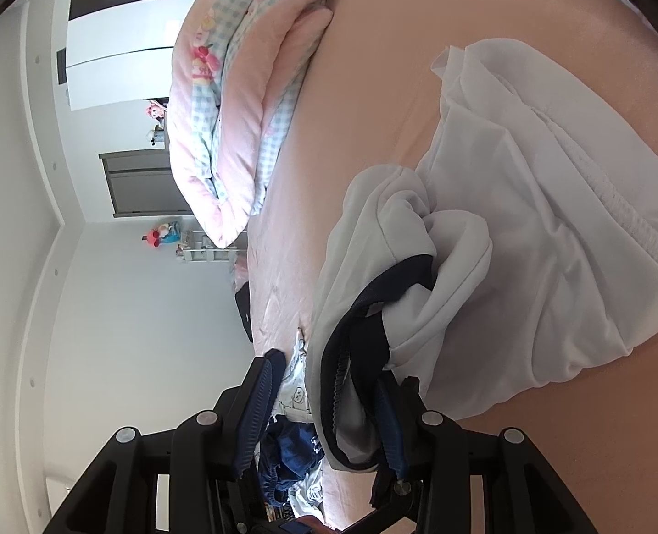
Prompt: Determine whether the pink bed @ (414, 108) is positioned farther from the camera than the point at (240, 299). Write 1 for yes and 0 for no.
Response: 0

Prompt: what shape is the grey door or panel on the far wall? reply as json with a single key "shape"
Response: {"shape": "rectangle"}

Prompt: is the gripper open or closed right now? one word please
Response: open

Prompt: Need the camera-distance difference: the point at (485, 302) minus the point at (224, 434). [cm] Just the number.
Response: 7.1

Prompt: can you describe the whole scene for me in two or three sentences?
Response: a black gripper is reaching over a bed with a peach sheet, where a pale grey garment with dark trim lies crumpled. a pink and blue checked blanket is bunched up further along the bed, with some dark blue and silvery fabric near the gripper. behind it is a bedroom with white walls, and the whole view is turned on its side.

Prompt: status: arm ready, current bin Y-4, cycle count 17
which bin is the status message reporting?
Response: bin Y-4

